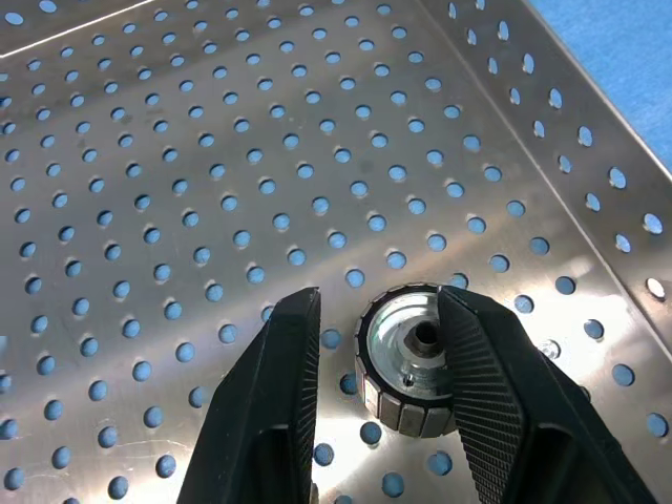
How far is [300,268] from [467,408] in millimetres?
85

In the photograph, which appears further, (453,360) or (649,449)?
(649,449)

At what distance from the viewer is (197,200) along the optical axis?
16.5cm

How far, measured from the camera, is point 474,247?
0.150 meters

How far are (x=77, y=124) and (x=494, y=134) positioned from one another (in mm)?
179

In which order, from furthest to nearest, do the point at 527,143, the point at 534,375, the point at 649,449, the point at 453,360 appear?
the point at 527,143, the point at 649,449, the point at 453,360, the point at 534,375

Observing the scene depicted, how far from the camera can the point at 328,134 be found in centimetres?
17.1

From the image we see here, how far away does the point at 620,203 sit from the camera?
135mm

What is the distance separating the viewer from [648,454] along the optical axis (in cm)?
12.4

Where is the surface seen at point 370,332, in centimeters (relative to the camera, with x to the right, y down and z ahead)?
(1.0, 2.0, 10.5)

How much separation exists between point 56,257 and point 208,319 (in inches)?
2.69

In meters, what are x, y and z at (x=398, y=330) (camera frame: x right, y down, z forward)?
(0.018, 0.019, 0.104)

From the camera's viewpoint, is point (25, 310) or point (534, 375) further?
point (25, 310)

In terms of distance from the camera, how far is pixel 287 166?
0.168 m

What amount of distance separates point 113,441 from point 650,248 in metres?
0.186

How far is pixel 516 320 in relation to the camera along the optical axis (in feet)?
0.255

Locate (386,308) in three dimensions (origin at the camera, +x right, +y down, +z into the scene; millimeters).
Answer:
(15, 14, 106)

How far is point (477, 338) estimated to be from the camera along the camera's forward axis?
0.076 metres

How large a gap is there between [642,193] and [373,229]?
0.286 ft

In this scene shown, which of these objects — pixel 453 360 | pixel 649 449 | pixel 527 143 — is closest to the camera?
pixel 453 360

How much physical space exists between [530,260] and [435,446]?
72 mm

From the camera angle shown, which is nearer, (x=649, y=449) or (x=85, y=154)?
(x=649, y=449)

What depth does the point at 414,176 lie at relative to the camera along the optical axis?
0.161 meters
